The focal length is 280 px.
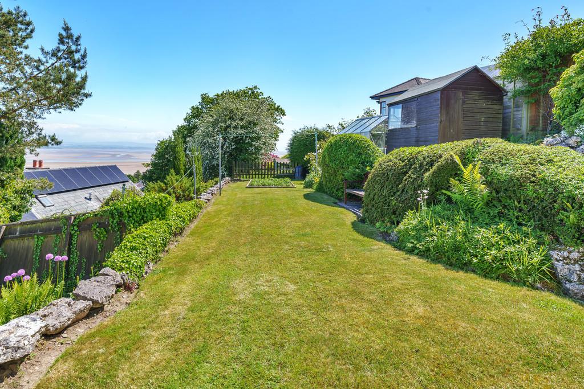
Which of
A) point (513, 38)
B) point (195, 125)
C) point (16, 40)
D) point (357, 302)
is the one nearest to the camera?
point (357, 302)

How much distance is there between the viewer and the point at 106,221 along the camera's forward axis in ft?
19.2

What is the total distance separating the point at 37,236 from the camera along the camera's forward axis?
630cm

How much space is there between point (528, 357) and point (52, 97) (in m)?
12.8

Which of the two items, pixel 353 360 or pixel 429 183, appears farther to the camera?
pixel 429 183

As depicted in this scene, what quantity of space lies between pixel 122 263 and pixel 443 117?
14278mm

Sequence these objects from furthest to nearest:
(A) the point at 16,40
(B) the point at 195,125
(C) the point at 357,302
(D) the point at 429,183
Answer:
(B) the point at 195,125 > (A) the point at 16,40 > (D) the point at 429,183 > (C) the point at 357,302

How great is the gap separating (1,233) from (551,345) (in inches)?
392

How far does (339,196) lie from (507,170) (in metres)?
6.16

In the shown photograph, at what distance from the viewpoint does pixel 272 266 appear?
4410mm

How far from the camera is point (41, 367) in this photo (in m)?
2.46

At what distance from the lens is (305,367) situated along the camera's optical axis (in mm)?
2289

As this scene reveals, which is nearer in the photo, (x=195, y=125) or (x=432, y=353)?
(x=432, y=353)

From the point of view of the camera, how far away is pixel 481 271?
3.93 meters

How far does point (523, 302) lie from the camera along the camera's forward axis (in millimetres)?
3152

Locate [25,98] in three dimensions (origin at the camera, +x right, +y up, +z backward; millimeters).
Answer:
(-8697, 3144, -9273)

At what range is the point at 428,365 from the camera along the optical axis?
7.38 ft

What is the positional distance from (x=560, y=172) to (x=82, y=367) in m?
6.40

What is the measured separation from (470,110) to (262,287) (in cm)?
1456

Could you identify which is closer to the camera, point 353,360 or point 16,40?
point 353,360

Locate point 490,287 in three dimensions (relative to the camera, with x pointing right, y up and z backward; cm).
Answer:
(244, -115, -350)

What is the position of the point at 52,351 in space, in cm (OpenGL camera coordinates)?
(-225, -148, -267)

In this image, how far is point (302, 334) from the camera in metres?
2.70
